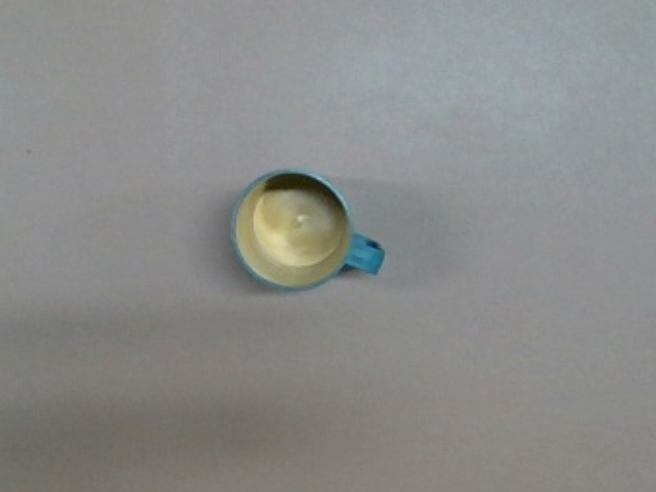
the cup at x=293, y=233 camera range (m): 0.605
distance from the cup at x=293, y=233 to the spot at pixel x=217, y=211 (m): 0.063
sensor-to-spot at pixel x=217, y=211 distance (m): 0.606
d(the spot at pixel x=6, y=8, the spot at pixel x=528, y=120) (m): 0.412
